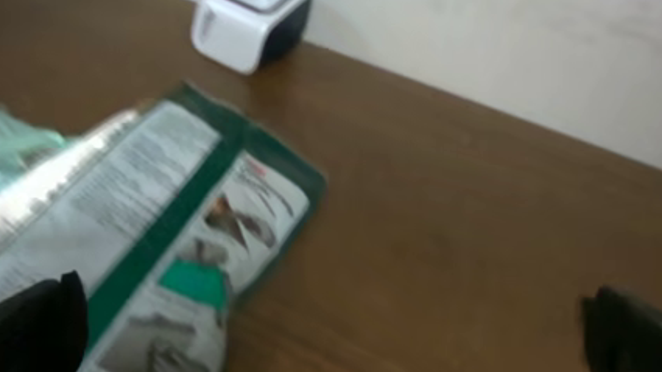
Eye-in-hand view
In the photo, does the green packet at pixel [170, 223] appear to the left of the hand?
yes
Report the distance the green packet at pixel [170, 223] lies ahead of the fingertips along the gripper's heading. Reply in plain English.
The green packet at pixel [170, 223] lies ahead of the gripper tips, along the gripper axis, by 174 millimeters.
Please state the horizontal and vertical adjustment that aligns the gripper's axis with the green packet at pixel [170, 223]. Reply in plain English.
To center the green packet at pixel [170, 223] on the tool axis, the gripper moves 91 millimeters left and 103 millimeters down.
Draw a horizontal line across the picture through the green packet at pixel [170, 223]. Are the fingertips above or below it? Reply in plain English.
In the picture, the fingertips are below the green packet at pixel [170, 223].
